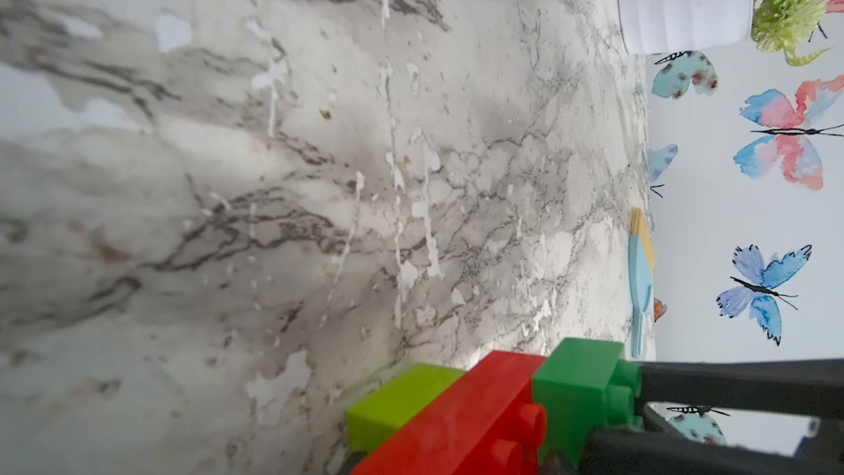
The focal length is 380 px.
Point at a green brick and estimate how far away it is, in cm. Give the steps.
Position in the image: (399, 399)
Edge pixels: (349, 440), (437, 365)
Size in the image = sqrt((437 - 349)^2 + (440 - 365)^2) = 116 px
Actual size ≈ 3.1 cm
Distance from the camera = focal length * actual size / size in the image = 380 * 3.1 / 116 = 10.2 cm
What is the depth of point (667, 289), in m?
0.652
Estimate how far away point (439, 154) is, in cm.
12.8
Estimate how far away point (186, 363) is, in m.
0.066
